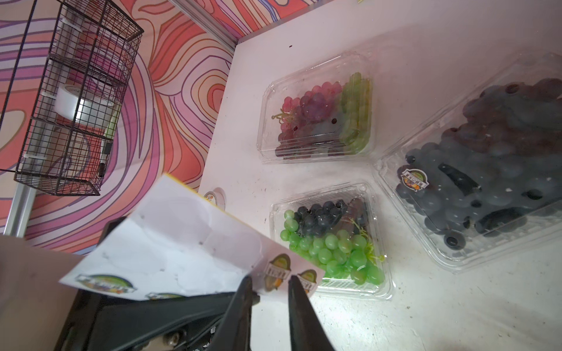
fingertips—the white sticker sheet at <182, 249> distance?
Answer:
46 mm.
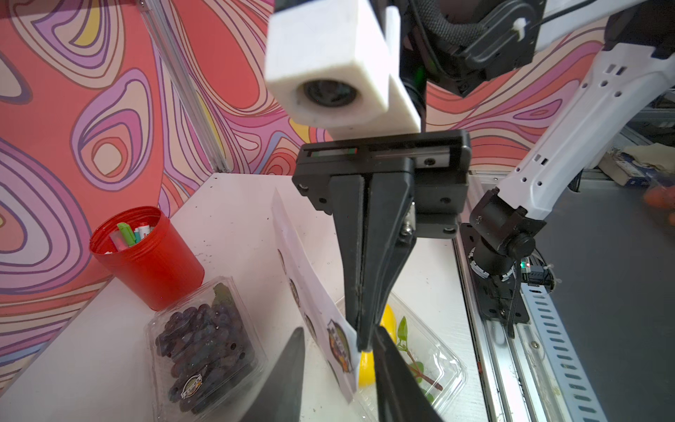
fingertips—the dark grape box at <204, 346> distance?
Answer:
321 mm.
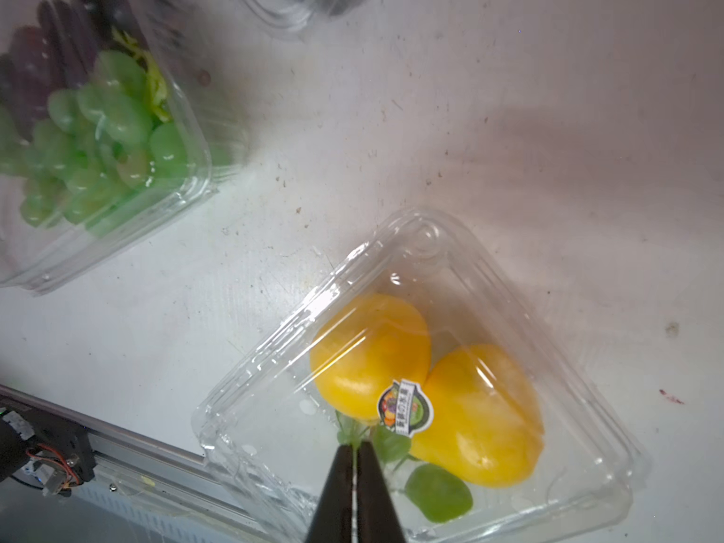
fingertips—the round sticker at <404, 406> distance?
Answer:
46 mm.
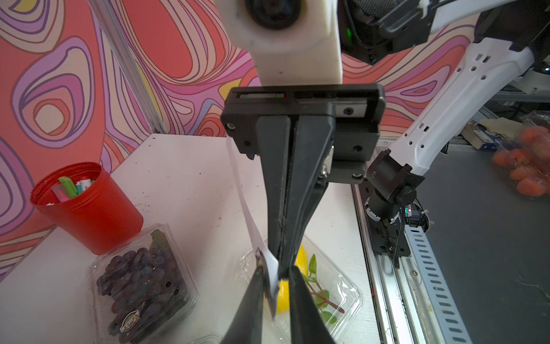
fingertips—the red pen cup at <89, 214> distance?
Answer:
422 mm.
